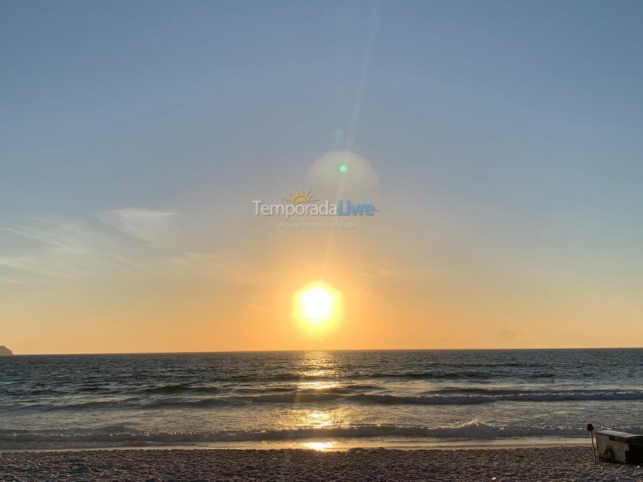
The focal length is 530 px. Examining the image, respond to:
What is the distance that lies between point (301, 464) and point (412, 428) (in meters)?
9.07

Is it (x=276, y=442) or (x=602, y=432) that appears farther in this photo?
(x=276, y=442)

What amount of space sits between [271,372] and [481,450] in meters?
60.3

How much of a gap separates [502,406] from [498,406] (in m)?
0.23

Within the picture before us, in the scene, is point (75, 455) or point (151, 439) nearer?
point (75, 455)

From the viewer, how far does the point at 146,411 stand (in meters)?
31.3

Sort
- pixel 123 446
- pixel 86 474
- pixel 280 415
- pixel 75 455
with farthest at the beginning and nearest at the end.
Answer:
1. pixel 280 415
2. pixel 123 446
3. pixel 75 455
4. pixel 86 474

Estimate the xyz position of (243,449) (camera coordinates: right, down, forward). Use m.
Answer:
(-2.69, 7.21, 18.15)

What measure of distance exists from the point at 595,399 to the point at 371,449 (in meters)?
23.8

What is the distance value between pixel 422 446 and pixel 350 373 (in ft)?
183

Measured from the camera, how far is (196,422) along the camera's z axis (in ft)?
86.5

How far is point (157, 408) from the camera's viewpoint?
3271cm

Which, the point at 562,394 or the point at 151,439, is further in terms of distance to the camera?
the point at 562,394

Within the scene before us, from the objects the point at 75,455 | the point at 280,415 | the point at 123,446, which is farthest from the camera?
the point at 280,415

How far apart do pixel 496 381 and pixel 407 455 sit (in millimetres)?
41384

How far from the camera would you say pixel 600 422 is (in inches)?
965

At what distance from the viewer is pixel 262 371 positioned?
76960mm

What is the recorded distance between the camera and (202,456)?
16.4 metres

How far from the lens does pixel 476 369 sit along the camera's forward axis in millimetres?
77374

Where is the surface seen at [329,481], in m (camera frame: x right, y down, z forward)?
(0.21, 6.07, 13.28)

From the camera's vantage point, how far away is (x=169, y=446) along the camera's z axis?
19.9 m

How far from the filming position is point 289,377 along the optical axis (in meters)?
65.1

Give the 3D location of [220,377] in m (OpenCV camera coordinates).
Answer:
(-12.65, 17.06, 65.61)
